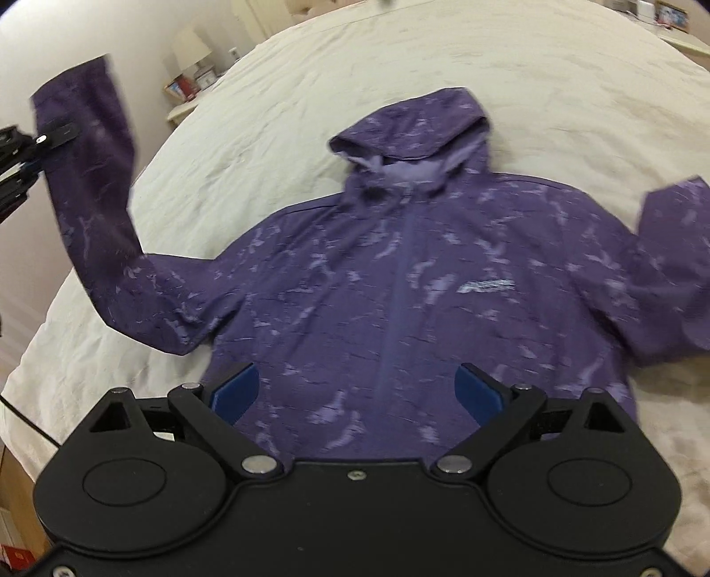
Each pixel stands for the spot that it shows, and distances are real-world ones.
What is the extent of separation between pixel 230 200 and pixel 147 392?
333 mm

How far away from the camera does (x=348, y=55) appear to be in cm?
76.2

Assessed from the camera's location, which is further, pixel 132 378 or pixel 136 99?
pixel 136 99

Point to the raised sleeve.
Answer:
(92, 177)

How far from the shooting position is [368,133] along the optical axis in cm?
43.0

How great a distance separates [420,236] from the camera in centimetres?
34.4

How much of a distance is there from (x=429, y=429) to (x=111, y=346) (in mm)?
490

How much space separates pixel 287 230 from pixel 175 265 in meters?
0.16

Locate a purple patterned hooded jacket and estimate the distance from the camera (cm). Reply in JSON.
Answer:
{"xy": [399, 275], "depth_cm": 32.8}

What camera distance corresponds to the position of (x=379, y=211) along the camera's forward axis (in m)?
0.38

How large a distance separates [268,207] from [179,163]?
43.7cm

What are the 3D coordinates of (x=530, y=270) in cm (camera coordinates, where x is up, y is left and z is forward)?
(2.1, -15.7, 26.9)

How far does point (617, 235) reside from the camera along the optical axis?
0.25 metres

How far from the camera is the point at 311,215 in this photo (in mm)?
409

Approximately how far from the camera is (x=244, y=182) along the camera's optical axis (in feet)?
1.74

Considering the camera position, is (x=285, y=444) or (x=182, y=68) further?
(x=182, y=68)

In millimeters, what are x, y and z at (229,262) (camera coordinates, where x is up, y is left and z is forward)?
(42, 172, 421)

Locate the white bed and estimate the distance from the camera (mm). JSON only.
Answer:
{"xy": [310, 75], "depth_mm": 747}

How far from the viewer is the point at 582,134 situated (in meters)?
0.33

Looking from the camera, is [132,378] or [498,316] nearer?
[498,316]
